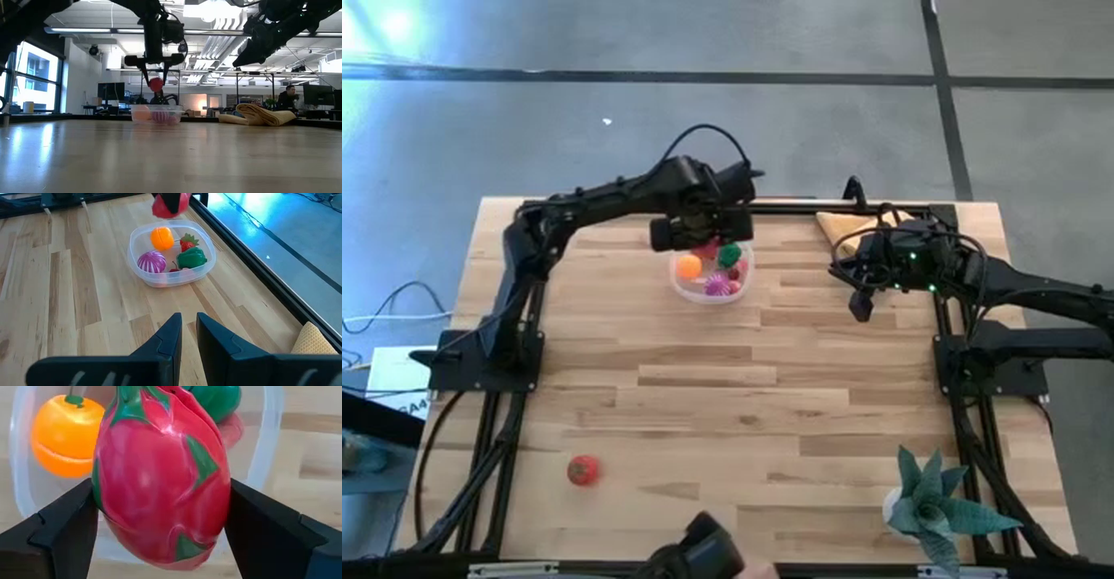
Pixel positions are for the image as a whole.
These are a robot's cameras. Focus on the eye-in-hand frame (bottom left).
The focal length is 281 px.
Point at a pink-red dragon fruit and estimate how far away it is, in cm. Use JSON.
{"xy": [158, 466], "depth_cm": 8.2}
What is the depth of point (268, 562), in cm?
7.3
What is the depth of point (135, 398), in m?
0.087
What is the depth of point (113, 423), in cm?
8.8
